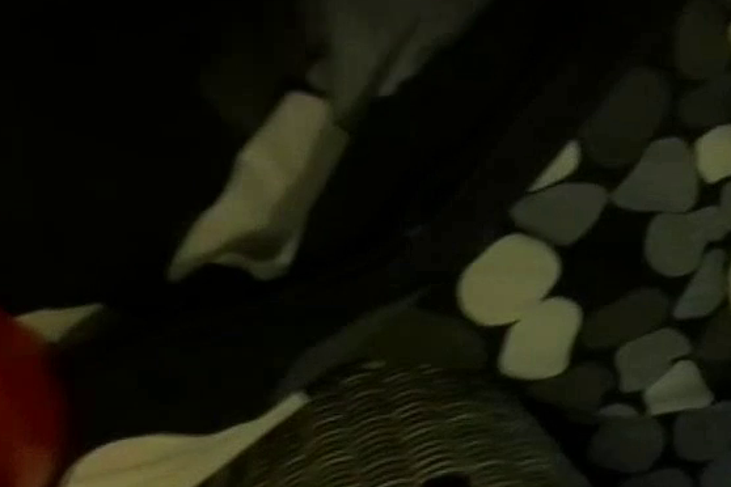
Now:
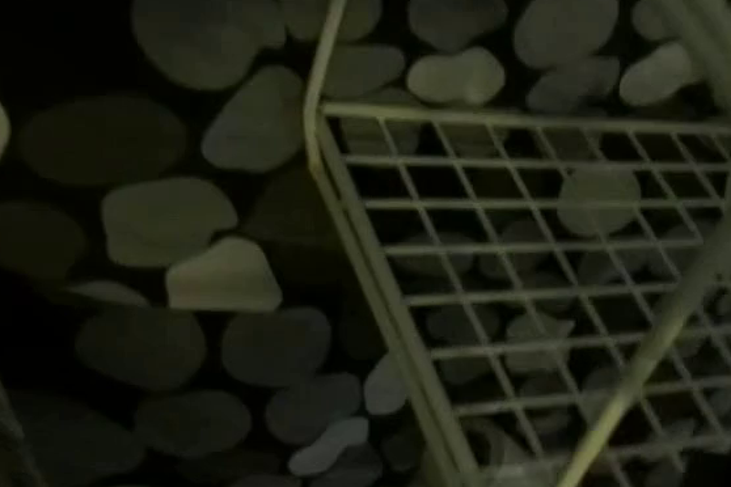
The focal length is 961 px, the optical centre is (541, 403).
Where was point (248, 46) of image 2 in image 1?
[701, 243]
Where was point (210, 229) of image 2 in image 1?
[669, 358]
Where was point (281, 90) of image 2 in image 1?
[718, 263]
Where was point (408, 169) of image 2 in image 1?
out of view
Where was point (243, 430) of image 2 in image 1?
out of view
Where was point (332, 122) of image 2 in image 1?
out of view
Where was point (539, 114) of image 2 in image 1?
out of view
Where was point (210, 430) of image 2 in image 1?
out of view
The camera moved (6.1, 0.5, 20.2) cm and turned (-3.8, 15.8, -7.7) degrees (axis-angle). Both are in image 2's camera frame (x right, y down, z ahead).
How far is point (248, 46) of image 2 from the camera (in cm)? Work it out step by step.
Match in image 1: (701, 243)
Lens distortion: small
Without the rotation = (701, 243) rotated by (3.8, -15.8, 7.7) degrees = (460, 184)
Parallax in x = 460 - 248 = 212 px
Pixels from centre = 460 - 541 = -81 px
Depth = (focal length * move right - pixels from centre * move ahead) / parallax = (961 * 6.1 - (-81) * 20.2) / 212 = (5862.1 - (-1636.2)) / 212 = 7498.3 / 212 = 35.4 cm
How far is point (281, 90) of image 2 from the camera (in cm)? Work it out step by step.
Match in image 1: (718, 263)
Lens distortion: small
Without the rotation = (718, 263) rotated by (3.8, -15.8, 7.7) degrees = (473, 207)
Parallax in x = 473 - 281 = 192 px
Pixels from centre = 473 - 541 = -68 px
Depth = (focal length * move right - pixels from centre * move ahead) / parallax = (961 * 6.1 - (-68) * 20.2) / 192 = (5862.1 - (-1373.6)) / 192 = 7235.7 / 192 = 37.7 cm
